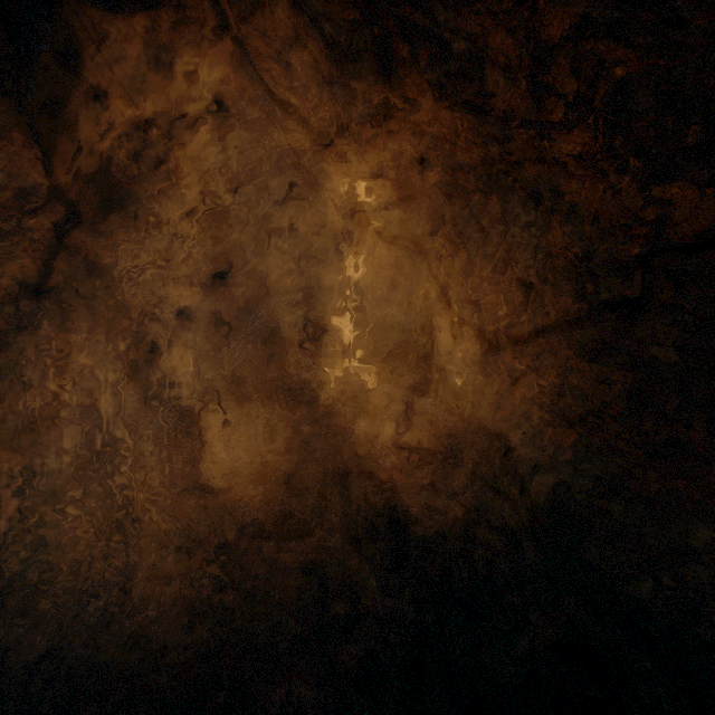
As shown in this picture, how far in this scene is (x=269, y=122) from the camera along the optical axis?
13.1 ft

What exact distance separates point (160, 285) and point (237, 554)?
334cm

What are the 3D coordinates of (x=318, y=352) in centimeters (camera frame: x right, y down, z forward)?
(-46, -6, 431)

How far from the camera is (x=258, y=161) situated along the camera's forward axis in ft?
14.5

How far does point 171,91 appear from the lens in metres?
3.60

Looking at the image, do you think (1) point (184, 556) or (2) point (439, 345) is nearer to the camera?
(1) point (184, 556)

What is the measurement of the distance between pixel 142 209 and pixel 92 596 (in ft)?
12.4

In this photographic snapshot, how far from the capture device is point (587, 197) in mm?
2279

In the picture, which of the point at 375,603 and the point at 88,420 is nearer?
the point at 375,603

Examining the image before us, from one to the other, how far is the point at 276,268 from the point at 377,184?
247 cm

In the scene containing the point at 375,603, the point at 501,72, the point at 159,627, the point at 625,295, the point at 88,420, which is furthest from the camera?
the point at 88,420

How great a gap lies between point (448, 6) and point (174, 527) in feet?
13.7

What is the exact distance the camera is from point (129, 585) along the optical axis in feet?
9.26

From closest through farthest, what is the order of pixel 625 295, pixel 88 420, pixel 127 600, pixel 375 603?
pixel 625 295, pixel 375 603, pixel 127 600, pixel 88 420

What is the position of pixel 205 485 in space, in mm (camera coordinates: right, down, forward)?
(-1433, 1202, 3359)

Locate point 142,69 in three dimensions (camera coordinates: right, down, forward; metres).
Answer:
(-1.93, -2.58, 3.20)

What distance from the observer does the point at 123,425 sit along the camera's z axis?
4250mm

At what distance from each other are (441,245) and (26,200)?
3.88m

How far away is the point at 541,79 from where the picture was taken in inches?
78.8

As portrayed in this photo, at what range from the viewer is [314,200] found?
4.64 meters

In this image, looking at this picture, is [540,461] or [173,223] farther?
[173,223]

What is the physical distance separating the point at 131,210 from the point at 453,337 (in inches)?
149

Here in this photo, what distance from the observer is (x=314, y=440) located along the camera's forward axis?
346 centimetres
